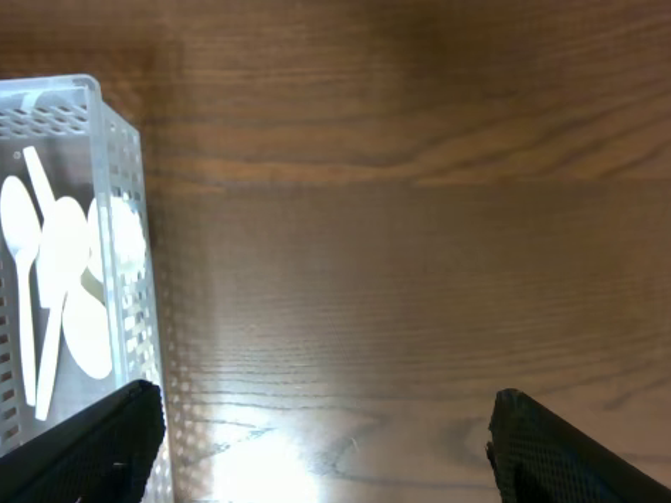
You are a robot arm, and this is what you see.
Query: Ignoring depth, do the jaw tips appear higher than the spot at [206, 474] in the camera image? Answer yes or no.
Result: Yes.
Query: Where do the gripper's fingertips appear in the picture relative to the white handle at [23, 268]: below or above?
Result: Below.
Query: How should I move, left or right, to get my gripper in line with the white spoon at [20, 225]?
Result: Left.
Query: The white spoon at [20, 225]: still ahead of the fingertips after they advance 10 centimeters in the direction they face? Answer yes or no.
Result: Yes.
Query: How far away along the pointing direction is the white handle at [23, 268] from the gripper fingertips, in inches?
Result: About 9 inches.
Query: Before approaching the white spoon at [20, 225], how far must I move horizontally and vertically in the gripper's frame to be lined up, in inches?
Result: Left by 9 inches, down by 2 inches.
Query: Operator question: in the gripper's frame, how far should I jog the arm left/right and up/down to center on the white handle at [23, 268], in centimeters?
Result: Left by 22 centimeters, down by 8 centimeters.
